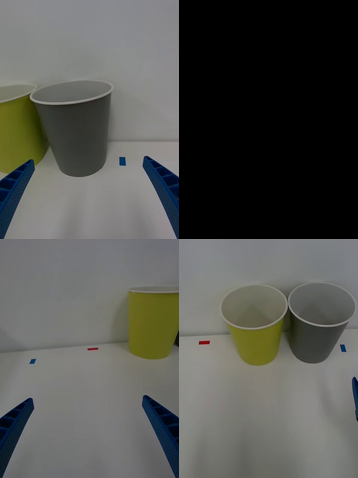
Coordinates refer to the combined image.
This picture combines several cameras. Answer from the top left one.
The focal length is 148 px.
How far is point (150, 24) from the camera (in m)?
0.377
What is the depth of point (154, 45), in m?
0.396
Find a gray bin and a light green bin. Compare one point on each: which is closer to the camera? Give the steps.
Gray bin: pixel (80, 138), depth: about 34.1 cm
Light green bin: pixel (18, 131), depth: about 38.2 cm
Comparison: 34.1 < 38.2
Closer: gray bin
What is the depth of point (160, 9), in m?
0.361
